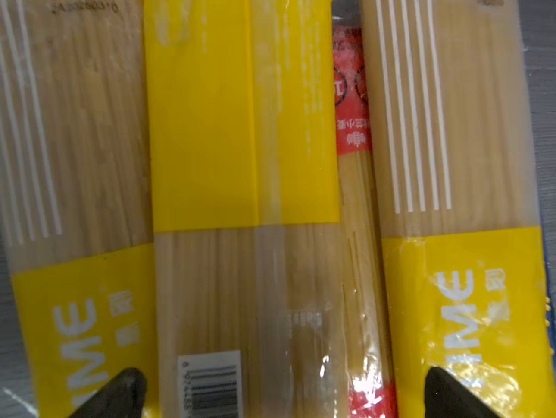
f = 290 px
**Question:** Determine the left-right offset of the red spaghetti pack at (352, 107) from the fingertips. (in m)
**Answer:** right: 0.035

**Question:** Should the jaws be shifted right to match up with the barcode pack at (244, 152)? Yes or no?
**Answer:** No

**Question:** How much further along its pointing direction must the tool tip go to reach the level of the red spaghetti pack at (352, 107) in m? Just the number.
**Answer:** 0.081

**Question:** The barcode pack at (244, 152) relative to the end effector axis, up/down, as seen from the wrist camera in m?
**Answer:** up: 0.060

